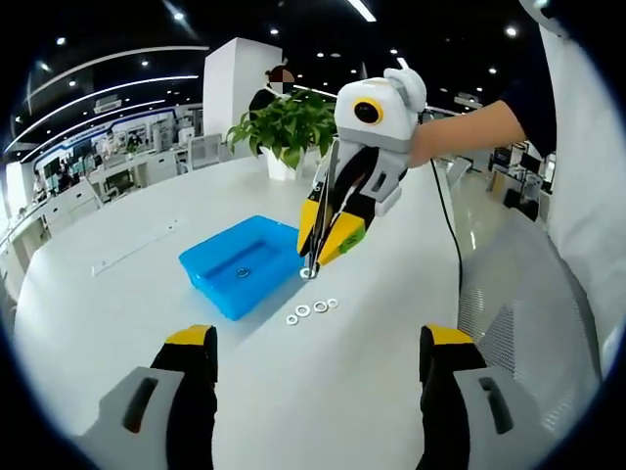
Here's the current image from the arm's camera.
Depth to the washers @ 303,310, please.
25.1 centimeters
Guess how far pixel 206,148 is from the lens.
217.5 centimeters
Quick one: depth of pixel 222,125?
273.2 centimeters
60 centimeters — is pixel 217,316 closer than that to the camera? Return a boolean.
true
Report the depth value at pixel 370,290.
28.8 centimeters
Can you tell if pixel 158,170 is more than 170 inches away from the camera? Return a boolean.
false
